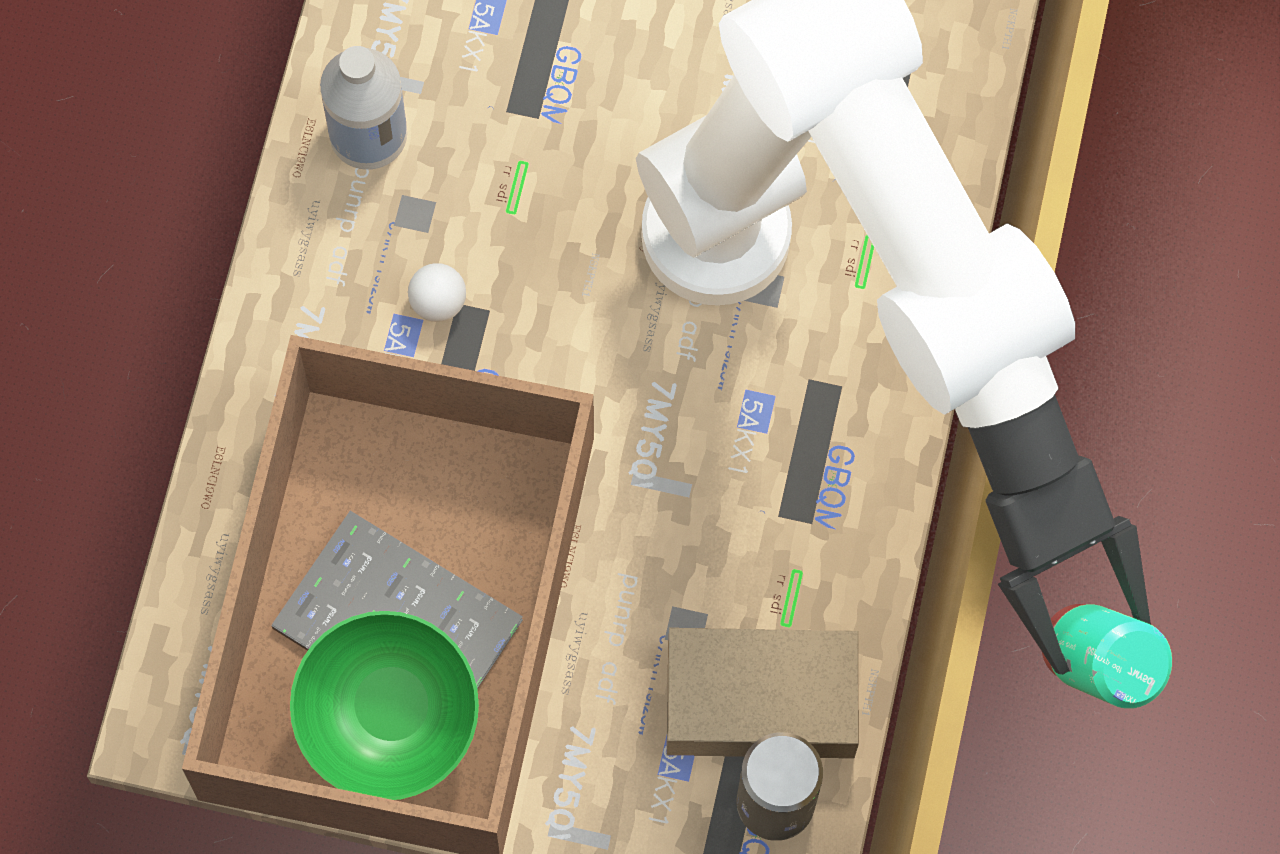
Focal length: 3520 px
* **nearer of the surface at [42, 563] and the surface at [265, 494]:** The surface at [265, 494]
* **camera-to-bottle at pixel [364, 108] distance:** 3.03 m
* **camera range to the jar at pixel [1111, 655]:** 2.60 m
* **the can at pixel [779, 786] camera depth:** 2.84 m
